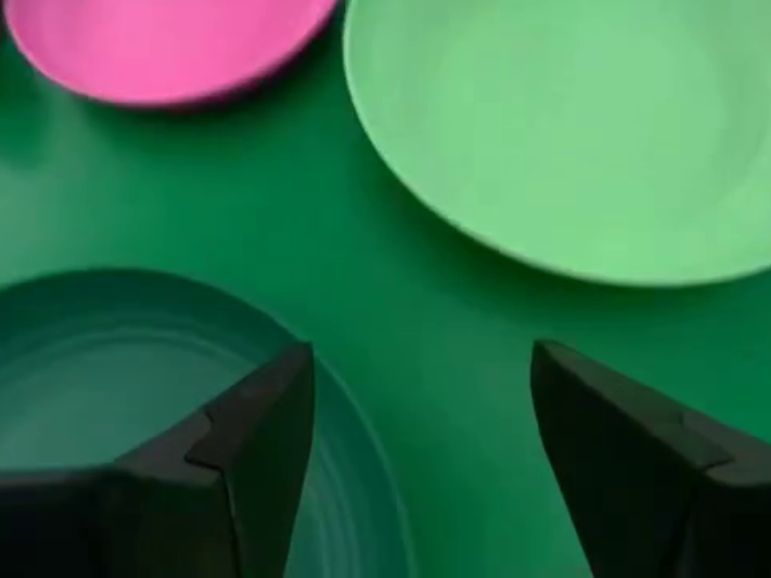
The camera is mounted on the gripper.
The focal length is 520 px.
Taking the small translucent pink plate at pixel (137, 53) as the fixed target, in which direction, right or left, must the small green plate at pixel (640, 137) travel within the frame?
Left.

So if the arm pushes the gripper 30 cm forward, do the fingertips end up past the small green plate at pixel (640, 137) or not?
Yes.

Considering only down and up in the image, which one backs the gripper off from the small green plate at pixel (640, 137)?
Down.

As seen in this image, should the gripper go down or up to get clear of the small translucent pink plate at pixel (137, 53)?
Down.

